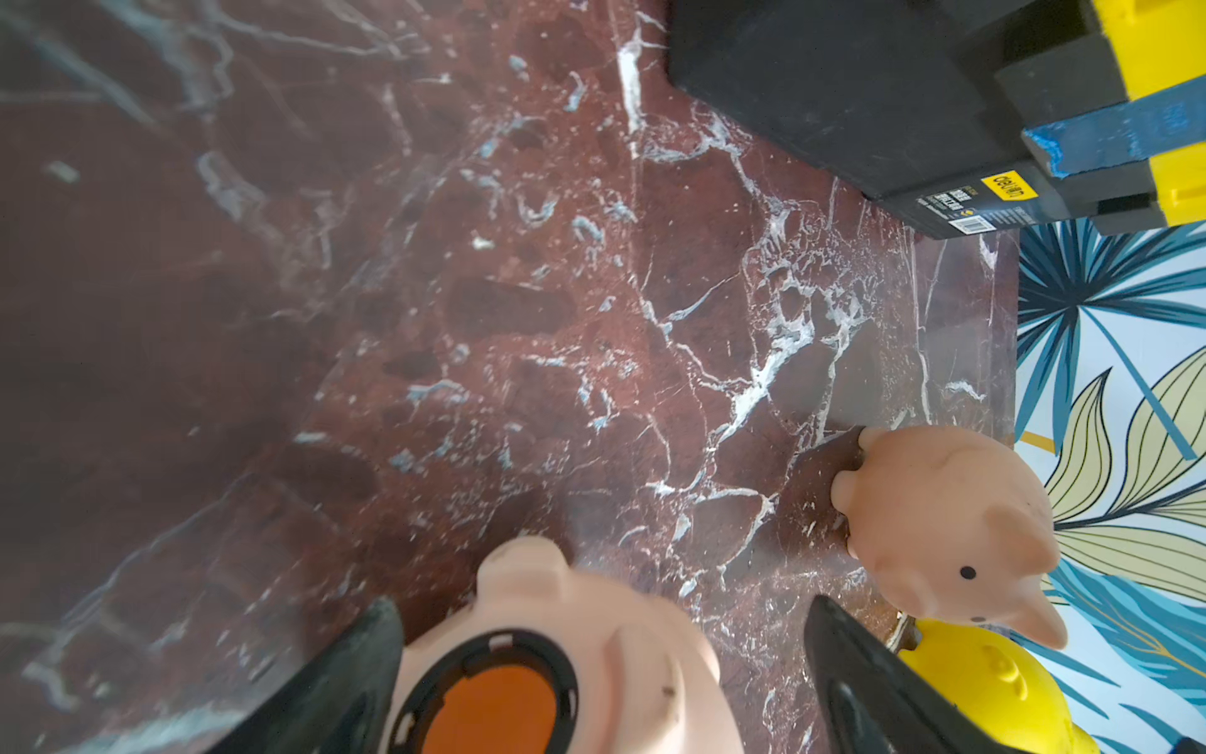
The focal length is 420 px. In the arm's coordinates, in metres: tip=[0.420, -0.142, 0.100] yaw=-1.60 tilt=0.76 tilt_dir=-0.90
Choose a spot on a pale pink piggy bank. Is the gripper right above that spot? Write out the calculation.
Pale pink piggy bank: pixel (944, 504)
Where the gripper would land: (509, 541)
Offset right in the image ≈ 0.247 m
Offset up in the image ≈ -0.022 m (measured in the arm's xy plane; from this camera angle, the point appears above the landing spot)
Image right, in the arm's axes = (cos(yaw), sin(yaw)) = (cos(-1.60), sin(-1.60)) = (-0.029, -1.000)
Image up, in the arm's axes = (-sin(yaw), cos(yaw)) = (1.000, -0.029)
Move = offset right * image right + offset up * image up = 0.247 * (-0.029, -1.000) + (-0.022) * (1.000, -0.029) = (-0.029, -0.246) m
New position = tip + move = (0.420, -0.142) + (-0.029, -0.246) = (0.391, -0.388) m
Distance to move = sqrt((-0.029)^2 + (-0.246)^2) = 0.248 m
Lined up (within 0.02 m)? 0.248 >= 0.02, so no
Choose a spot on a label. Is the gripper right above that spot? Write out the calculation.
Label: pixel (1007, 184)
Where the gripper would land: (509, 541)
Offset right in the image ≈ 0.308 m
Offset up in the image ≈ 0.159 m
Image right, in the arm's axes = (cos(yaw), sin(yaw)) = (cos(-1.60), sin(-1.60)) = (-0.029, -1.000)
Image up, in the arm's axes = (-sin(yaw), cos(yaw)) = (1.000, -0.029)
Move = offset right * image right + offset up * image up = 0.308 * (-0.029, -1.000) + 0.159 * (1.000, -0.029) = (0.150, -0.313) m
New position = tip + move = (0.420, -0.142) + (0.150, -0.313) = (0.570, -0.455) m
Distance to move = sqrt(0.150^2 + (-0.313)^2) = 0.347 m
Lined up (within 0.02 m)? 0.347 >= 0.02, so no
